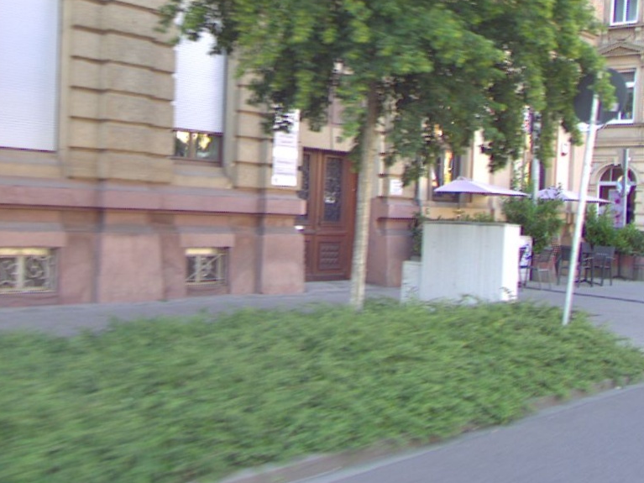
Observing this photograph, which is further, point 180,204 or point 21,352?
point 180,204

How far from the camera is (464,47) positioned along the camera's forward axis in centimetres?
856

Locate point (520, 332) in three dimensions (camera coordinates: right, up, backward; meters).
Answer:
(1.82, -0.82, -8.47)

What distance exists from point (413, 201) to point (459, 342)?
32.6 feet

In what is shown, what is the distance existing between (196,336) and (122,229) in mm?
5125

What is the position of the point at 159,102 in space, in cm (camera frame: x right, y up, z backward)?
(-246, 203, -1240)

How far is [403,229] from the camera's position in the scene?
56.8 feet

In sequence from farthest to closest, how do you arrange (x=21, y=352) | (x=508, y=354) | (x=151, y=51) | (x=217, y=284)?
(x=217, y=284), (x=151, y=51), (x=508, y=354), (x=21, y=352)

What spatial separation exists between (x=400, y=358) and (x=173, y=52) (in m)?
7.19

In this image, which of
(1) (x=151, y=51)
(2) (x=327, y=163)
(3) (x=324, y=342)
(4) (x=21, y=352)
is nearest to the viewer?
(4) (x=21, y=352)

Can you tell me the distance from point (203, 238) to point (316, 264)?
144 inches

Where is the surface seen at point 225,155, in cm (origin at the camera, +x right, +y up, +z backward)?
(-162, 139, -1396)

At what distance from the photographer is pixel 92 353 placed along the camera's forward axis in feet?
21.9

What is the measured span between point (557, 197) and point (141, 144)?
39.6 feet

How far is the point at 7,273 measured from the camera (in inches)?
418

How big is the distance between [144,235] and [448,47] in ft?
18.7

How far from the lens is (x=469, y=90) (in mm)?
9135

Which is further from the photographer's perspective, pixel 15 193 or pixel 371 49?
pixel 15 193

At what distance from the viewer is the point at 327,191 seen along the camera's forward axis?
16.6m

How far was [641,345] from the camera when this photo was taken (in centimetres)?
1001

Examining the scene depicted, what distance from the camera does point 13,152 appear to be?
10758 mm

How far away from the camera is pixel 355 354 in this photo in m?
6.93

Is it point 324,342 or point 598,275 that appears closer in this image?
point 324,342
